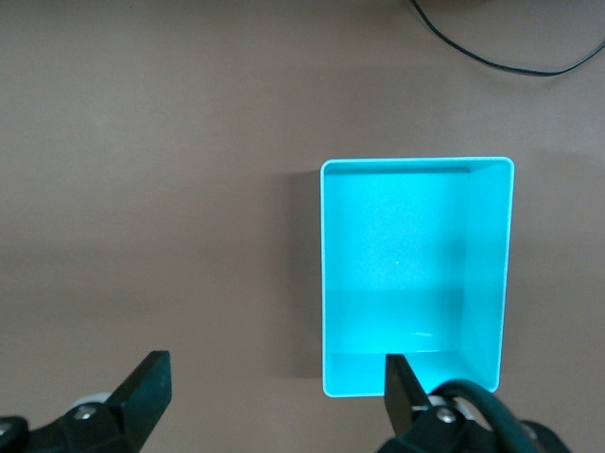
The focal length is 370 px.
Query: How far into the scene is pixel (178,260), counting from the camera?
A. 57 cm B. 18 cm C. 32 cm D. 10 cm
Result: A.
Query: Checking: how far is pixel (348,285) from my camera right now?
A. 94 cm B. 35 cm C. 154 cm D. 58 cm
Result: D.
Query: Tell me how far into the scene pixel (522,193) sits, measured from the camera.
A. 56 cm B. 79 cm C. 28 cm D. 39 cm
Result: A.
